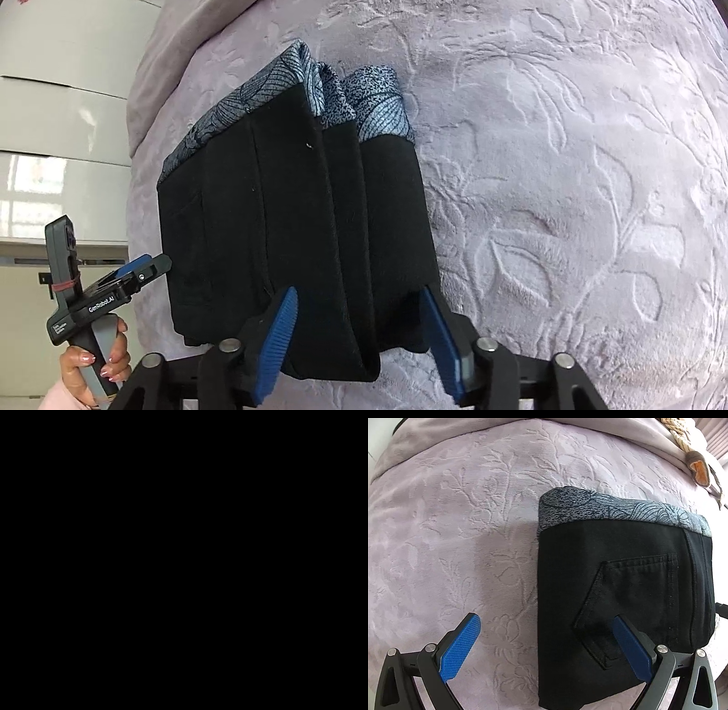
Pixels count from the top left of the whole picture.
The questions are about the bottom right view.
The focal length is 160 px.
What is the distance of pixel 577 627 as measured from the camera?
0.106m

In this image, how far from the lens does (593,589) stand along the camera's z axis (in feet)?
0.362

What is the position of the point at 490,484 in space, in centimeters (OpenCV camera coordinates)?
(-7.2, -10.1, 17.4)

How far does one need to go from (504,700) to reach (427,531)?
8.61 inches

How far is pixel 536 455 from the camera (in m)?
0.192

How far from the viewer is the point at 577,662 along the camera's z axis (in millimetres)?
102

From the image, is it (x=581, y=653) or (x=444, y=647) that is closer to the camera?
(x=444, y=647)

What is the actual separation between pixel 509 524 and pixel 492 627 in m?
0.110

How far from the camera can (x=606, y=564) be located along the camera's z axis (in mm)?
113

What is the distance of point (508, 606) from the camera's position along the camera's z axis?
0.492ft

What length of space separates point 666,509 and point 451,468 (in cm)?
28.8

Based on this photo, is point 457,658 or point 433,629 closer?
point 457,658

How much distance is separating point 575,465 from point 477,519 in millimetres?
155

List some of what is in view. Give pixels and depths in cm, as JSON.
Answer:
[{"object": "black pants", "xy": [621, 586], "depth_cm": 11.3}]

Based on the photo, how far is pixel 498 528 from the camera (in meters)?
0.164

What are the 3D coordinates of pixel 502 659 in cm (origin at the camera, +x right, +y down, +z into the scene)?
(-4.7, 9.7, 13.7)

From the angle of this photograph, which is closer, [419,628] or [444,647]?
[444,647]

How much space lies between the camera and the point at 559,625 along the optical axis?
0.357ft
